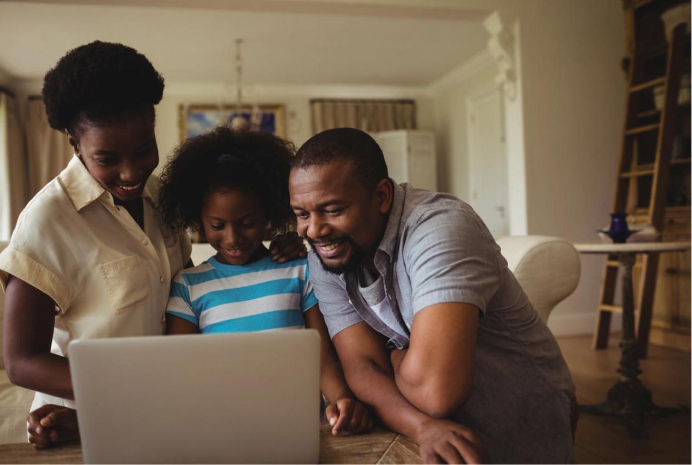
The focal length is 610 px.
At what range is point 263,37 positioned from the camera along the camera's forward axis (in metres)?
6.02

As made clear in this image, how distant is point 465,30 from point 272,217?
5.07 m

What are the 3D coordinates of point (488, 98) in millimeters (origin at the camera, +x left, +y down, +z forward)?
(-1671, -1570, 7129)

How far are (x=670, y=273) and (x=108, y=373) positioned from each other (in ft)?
14.2

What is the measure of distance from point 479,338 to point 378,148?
16.6 inches

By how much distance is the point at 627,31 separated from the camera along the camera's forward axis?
171 inches

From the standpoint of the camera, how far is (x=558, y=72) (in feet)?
14.6

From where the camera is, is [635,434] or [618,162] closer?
[635,434]

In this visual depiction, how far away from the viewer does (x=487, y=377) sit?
3.76 feet

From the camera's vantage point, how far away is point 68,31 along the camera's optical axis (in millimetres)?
5582

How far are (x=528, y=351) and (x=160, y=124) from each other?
7655 mm

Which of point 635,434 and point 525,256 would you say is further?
point 635,434

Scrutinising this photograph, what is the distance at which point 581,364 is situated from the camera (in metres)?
3.73

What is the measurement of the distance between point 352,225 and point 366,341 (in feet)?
0.75

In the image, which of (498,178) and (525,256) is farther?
(498,178)

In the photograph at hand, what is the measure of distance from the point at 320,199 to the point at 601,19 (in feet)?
13.9

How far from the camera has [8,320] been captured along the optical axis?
1.04 meters

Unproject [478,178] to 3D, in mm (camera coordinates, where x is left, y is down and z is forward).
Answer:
(-1664, -681, 7645)

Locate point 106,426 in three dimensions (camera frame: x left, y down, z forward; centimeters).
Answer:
(28, 22, 70)

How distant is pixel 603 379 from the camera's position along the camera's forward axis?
3.39 meters

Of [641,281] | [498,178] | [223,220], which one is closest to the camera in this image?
[223,220]

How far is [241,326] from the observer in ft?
4.03

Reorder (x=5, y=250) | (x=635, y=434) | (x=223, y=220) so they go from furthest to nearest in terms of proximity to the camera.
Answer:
1. (x=635, y=434)
2. (x=223, y=220)
3. (x=5, y=250)
